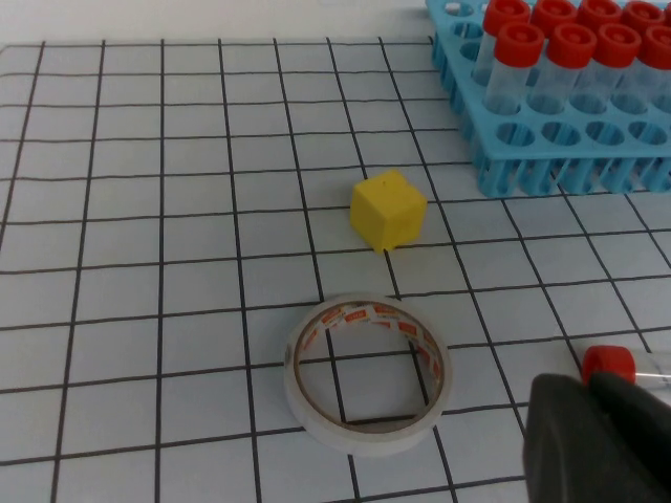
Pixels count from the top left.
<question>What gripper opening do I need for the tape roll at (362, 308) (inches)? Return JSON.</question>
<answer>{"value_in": 3.6}</answer>
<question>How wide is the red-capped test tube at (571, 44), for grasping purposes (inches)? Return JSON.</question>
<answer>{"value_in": 1.0}</answer>
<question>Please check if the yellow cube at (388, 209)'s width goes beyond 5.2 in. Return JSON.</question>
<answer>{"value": false}</answer>
